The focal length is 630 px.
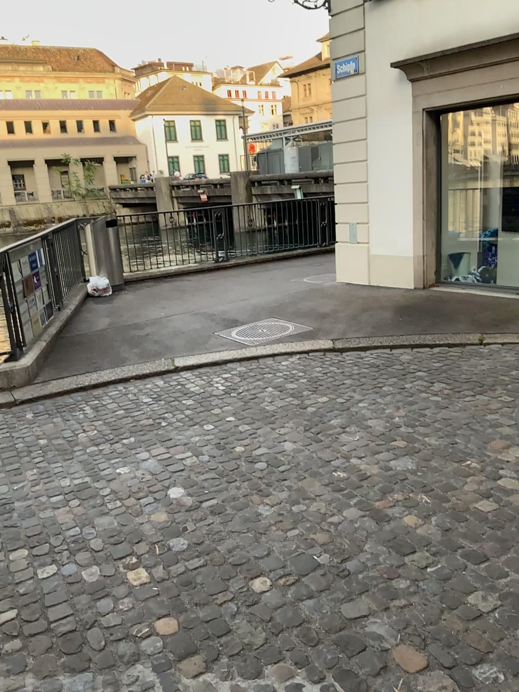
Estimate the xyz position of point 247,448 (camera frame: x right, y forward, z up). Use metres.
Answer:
(-0.07, 3.88, -0.63)

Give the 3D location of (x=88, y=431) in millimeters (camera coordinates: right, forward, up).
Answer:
(-1223, 4525, -610)

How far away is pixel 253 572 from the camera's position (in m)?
2.59

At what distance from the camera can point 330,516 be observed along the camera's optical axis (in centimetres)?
296

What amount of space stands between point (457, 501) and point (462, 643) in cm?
95

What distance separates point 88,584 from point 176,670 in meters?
0.69

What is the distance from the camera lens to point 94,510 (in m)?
3.31

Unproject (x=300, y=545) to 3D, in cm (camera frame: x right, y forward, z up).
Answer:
(18, 274, -87)

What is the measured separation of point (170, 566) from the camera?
2707mm

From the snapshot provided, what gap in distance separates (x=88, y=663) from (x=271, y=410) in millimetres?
2480

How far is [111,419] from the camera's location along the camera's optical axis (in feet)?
15.5

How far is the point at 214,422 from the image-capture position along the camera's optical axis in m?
4.41

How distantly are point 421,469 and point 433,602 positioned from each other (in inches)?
43.3

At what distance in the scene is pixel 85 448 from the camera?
4.20 metres

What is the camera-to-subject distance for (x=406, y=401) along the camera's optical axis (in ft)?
14.4

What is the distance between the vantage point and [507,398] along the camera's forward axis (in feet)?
13.8

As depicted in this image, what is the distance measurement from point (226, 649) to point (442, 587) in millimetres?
827

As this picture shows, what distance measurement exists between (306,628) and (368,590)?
0.31m
